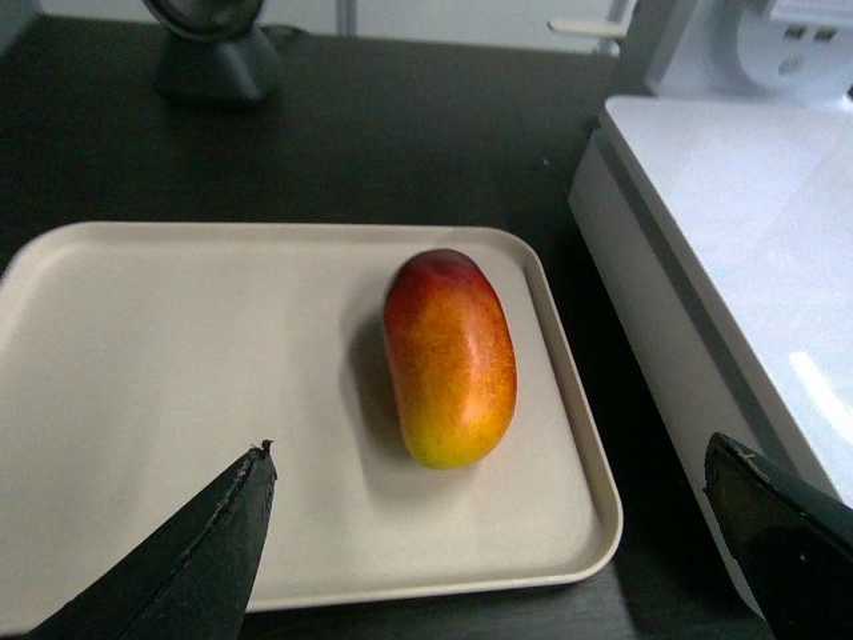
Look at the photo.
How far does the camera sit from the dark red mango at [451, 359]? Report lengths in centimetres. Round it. Its depth is about 22 cm.
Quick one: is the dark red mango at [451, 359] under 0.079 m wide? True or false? True.
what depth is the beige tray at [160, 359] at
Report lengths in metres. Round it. Looks like 0.28 m.
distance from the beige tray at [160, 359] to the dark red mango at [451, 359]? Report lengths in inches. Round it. ~6 in
